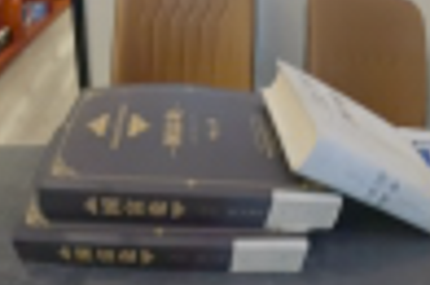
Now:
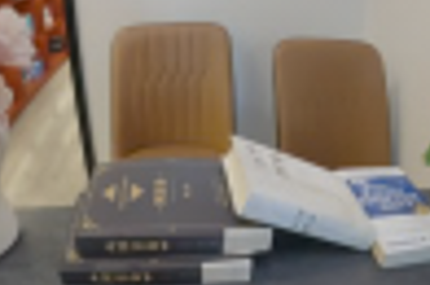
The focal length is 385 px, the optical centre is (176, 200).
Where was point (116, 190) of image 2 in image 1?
[108, 122]
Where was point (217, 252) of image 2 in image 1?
[257, 225]
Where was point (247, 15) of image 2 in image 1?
out of view
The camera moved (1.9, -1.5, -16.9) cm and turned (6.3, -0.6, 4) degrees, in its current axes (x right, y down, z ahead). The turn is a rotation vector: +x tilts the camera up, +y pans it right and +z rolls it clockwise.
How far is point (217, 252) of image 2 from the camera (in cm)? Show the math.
In image 1: (257, 225)
Lens distortion: small
With the camera's turn undone = (257, 225) rotated by (-6.3, 0.6, -4) degrees = (265, 262)
Parallax in x = 265 - 217 = 48 px
Pixels from centre = 265 - 176 = 89 px
Depth = (focal length * move right - pixels from centre * move ahead) / parallax = (385 * 1.9 - 89 * (-16.9)) / 48 = (731.5 - (-1504.1)) / 48 = 2235.6 / 48 = 46.6 cm
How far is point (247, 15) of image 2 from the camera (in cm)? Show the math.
In image 1: out of view, so can't triangulate
Depth by eye ~ 126.6 cm
